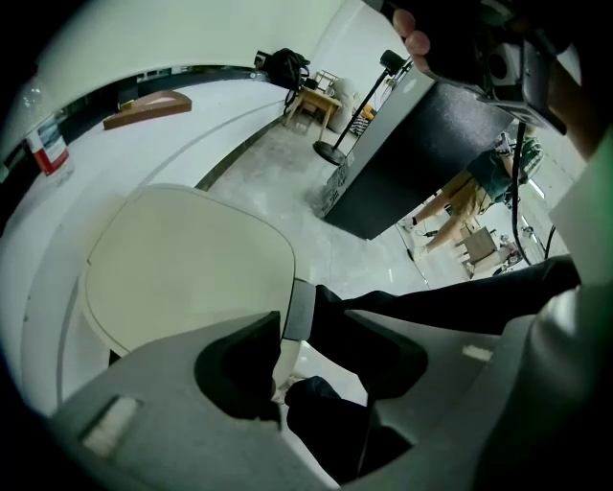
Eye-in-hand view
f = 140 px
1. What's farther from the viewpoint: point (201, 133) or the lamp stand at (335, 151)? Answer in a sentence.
Seen from the camera, of point (201, 133) and the lamp stand at (335, 151) the further one is the lamp stand at (335, 151).
